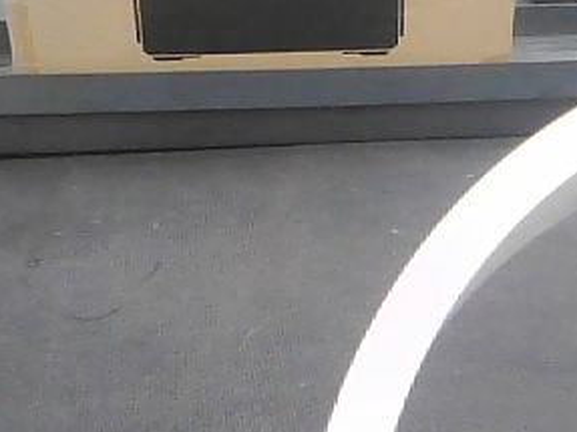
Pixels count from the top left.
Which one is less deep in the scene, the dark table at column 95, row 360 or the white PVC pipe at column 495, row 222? the white PVC pipe
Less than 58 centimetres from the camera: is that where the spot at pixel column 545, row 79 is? no
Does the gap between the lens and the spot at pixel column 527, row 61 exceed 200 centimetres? no
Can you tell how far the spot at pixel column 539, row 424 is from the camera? approx. 61.8 centimetres
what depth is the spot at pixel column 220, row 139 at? approx. 101.0 centimetres
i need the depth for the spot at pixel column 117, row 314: approx. 74.3 centimetres
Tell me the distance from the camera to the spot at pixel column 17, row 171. approx. 96.3 centimetres
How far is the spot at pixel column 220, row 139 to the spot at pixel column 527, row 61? approx. 31.7 centimetres
